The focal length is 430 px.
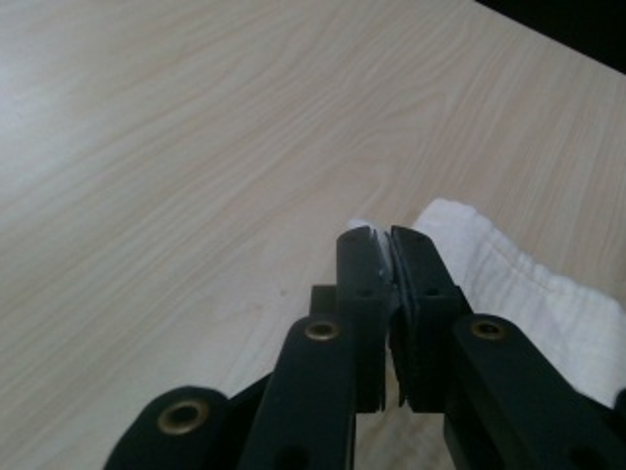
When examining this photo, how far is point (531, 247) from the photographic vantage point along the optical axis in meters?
0.259

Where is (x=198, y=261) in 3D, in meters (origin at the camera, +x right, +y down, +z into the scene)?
(-0.058, 0.014, 0.221)

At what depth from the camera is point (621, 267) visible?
0.261 metres

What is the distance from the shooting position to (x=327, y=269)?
0.229m

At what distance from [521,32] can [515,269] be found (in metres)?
0.317

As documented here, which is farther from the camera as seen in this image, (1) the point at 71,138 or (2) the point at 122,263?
(1) the point at 71,138

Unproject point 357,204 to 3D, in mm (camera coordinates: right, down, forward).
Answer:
(27, -18, 258)

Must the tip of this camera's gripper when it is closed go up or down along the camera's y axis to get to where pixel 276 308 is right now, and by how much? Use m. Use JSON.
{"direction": "down", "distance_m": 0.029}

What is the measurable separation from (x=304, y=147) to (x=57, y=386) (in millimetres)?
185

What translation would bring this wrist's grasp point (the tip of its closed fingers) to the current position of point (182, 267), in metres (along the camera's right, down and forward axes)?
(-0.082, 0.009, 0.105)

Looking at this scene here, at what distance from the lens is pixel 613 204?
294 mm

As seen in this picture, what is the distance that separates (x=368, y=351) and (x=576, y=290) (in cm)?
22.9

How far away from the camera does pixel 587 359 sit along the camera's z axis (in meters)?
0.219

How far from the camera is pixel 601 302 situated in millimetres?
242

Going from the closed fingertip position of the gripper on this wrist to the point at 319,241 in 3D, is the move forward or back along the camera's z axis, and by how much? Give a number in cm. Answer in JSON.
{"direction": "forward", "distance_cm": 12.6}

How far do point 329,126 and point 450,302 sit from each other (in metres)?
0.240

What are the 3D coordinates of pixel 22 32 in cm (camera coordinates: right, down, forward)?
(-19.9, -13.9, 30.4)

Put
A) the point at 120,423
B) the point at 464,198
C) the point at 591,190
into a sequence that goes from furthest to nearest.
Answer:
the point at 591,190 → the point at 464,198 → the point at 120,423

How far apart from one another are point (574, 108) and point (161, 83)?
0.342 meters

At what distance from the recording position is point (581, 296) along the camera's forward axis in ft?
0.794

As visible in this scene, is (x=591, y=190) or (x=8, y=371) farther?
(x=591, y=190)

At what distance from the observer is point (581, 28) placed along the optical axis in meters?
0.566

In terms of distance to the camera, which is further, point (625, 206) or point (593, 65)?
point (593, 65)

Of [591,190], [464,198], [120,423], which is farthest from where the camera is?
[591,190]

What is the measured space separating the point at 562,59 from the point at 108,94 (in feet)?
1.360

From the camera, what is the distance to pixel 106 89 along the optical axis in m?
0.284

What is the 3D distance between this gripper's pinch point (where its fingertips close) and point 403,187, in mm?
170
